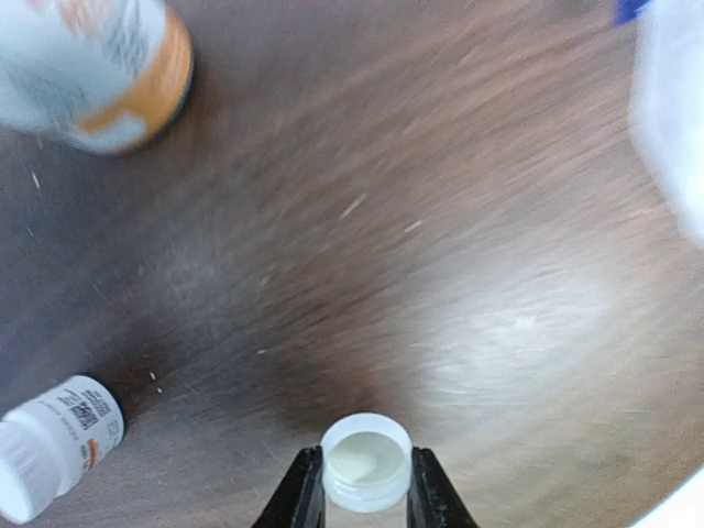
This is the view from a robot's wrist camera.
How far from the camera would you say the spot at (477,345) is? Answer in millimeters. 119
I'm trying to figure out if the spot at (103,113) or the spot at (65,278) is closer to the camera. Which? spot at (103,113)
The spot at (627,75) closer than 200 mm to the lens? yep
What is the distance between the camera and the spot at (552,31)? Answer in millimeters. 107
